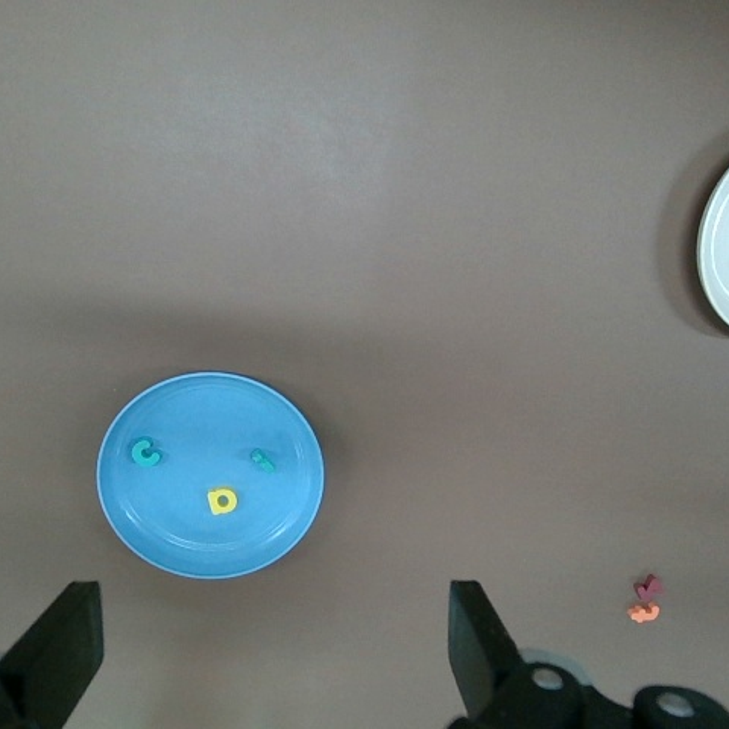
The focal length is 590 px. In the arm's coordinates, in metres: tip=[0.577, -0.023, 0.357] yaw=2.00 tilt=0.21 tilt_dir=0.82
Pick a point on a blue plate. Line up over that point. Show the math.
Blue plate: pixel (210, 463)
Where the gripper would land: (267, 325)
Gap right in the picture ≈ -0.057 m
Gap up in the picture ≈ -0.125 m
Picture right, in the arm's axes = (cos(yaw), sin(yaw)) = (cos(2.00), sin(2.00)) = (-0.416, 0.909)
Picture up, in the arm's axes = (-sin(yaw), cos(yaw)) = (-0.909, -0.416)
Move = gap right × picture right + gap up × picture up = -0.057 × (-0.416, 0.909) + (-0.125) × (-0.909, -0.416) = (0.137, 0.000) m
Goal = tip + move = (0.577, -0.023) + (0.137, 0.000) = (0.714, -0.023) m
Distance to move = √(0.137² + 0.000²) = 0.137 m
Lined up already (within 0.02 m)? 0.137 ≥ 0.02, so no
